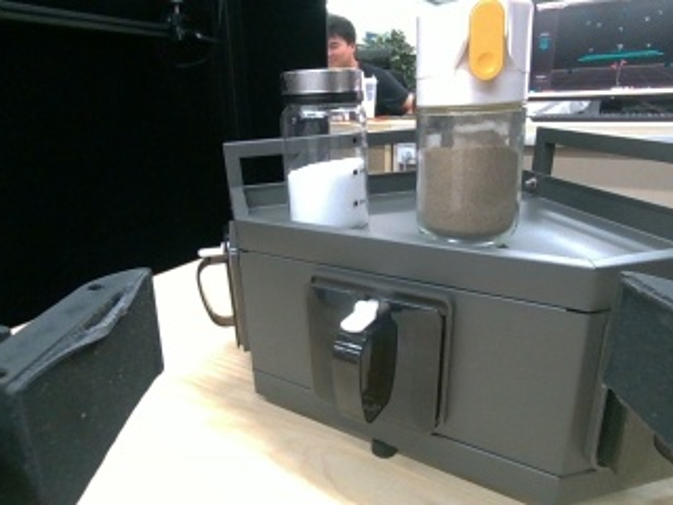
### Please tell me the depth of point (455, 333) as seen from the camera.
21.9 cm

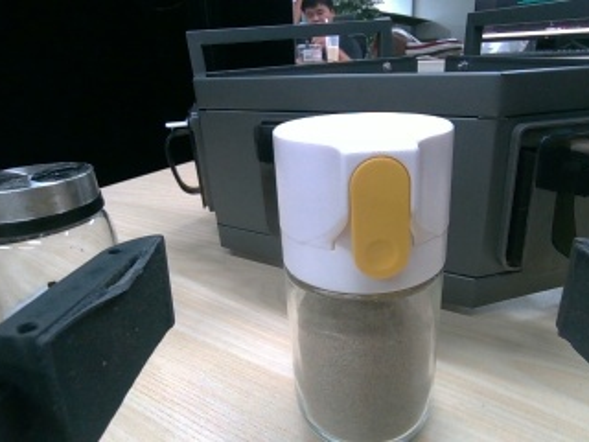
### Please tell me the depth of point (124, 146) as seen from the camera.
142.6 cm

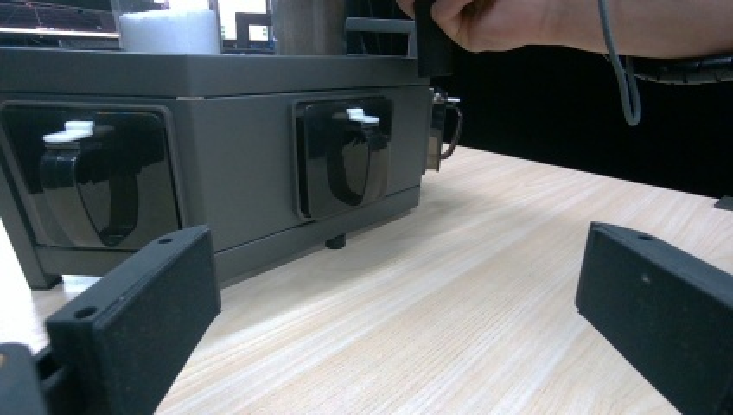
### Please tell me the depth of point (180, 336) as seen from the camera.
7.7 cm

